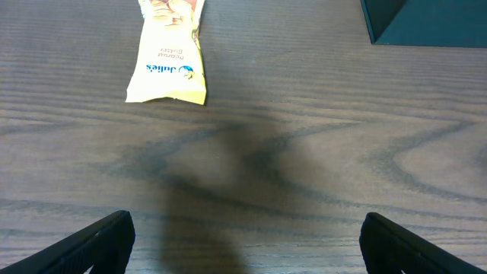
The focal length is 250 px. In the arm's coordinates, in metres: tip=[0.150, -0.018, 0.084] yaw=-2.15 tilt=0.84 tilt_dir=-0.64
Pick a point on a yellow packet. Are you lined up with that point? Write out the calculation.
Yellow packet: at (168, 76)
Spot straight below the gripper: (234, 230)
Offset right in the image ≈ -0.059 m
Offset up in the image ≈ 0.119 m
Image right, in the arm's axes = (cos(yaw), sin(yaw)) = (cos(-2.15), sin(-2.15)) = (-0.547, -0.837)
Image up, in the arm's axes = (-sin(yaw), cos(yaw)) = (0.837, -0.547)
Move = offset right * image right + offset up * image up = -0.059 * (-0.547, -0.837) + 0.119 * (0.837, -0.547) = (0.132, -0.016) m
Goal = tip + move = (0.150, -0.018) + (0.132, -0.016) = (0.282, -0.034) m
Length of the move = sqrt(0.132^2 + (-0.016)^2) = 0.133 m
Lined up (within 0.02 m)? 0.133 >= 0.02, so no
